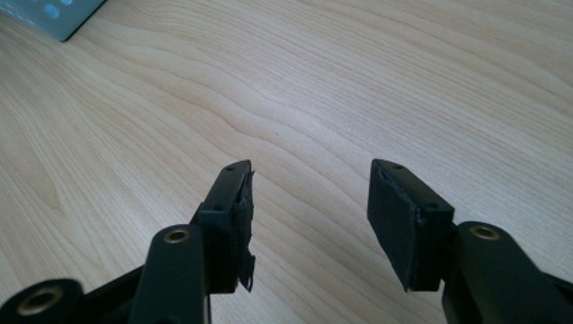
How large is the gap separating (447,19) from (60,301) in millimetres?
223

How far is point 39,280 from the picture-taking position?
0.537 feet

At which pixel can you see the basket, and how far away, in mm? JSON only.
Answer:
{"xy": [54, 16], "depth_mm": 227}

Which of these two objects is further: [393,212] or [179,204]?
[179,204]

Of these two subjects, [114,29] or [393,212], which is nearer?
[393,212]

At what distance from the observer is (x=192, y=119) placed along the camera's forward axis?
0.188 metres

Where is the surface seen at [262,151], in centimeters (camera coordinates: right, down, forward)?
(-1.3, -0.6, 17.0)

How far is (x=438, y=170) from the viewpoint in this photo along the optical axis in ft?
0.484

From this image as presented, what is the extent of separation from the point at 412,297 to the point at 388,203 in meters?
0.069

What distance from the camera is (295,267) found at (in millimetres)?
142

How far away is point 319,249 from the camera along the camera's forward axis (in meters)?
0.143

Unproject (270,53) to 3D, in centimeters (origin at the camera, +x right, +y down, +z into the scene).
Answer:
(-1.0, -7.3, 19.7)

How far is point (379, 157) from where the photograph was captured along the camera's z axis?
156 mm

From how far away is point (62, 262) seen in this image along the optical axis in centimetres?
16.5

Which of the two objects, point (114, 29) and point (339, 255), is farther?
point (114, 29)

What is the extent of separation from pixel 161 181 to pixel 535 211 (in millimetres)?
193

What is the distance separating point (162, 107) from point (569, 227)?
0.746 ft

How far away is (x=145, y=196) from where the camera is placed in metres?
0.172
